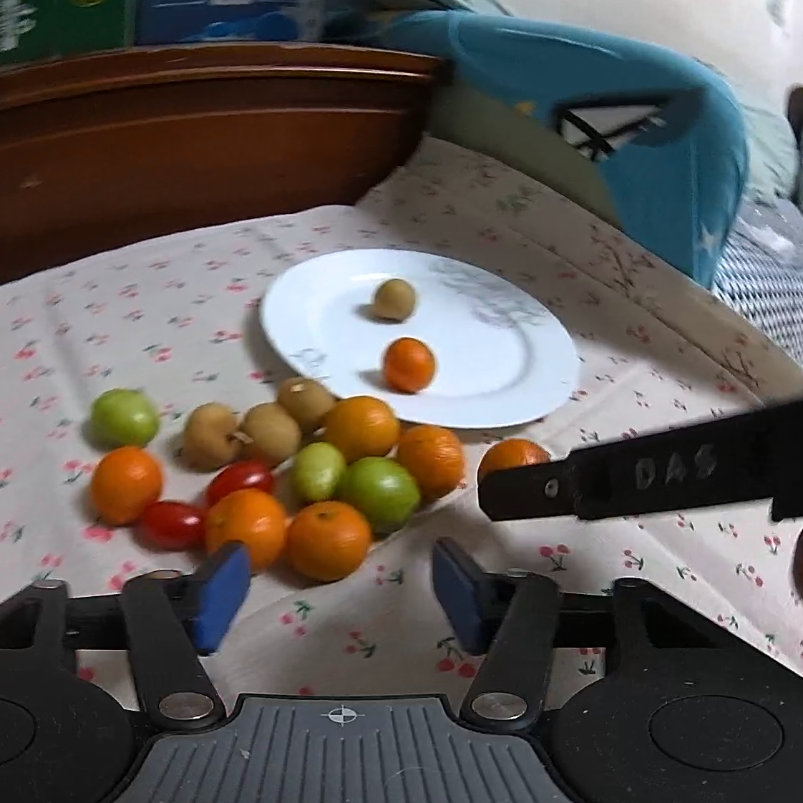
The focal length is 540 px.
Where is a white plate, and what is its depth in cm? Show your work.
Position in the image: (507, 358)
Edges: (263, 300), (576, 374)
Apparent span = √((576 − 263)² + (374 − 300)²) = 322 px
Physical span ≈ 20.4 cm
Distance from the camera = focal length × physical span ÷ apparent span = 540 × 20.4 ÷ 322 = 34.2 cm
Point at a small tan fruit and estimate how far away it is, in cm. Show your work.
Position in the image: (305, 400)
Edges: (290, 415), (321, 385)
Apparent span = √((321 − 290)² + (415 − 385)²) = 43 px
Physical span ≈ 2.1 cm
Distance from the camera = focal length × physical span ÷ apparent span = 540 × 2.1 ÷ 43 = 26.4 cm
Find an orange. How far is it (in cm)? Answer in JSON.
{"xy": [129, 477], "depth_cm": 20.3}
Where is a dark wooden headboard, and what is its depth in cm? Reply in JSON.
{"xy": [70, 157], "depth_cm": 36.1}
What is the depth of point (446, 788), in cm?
4.7
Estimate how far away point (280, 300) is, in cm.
33.8
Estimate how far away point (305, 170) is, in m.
0.475
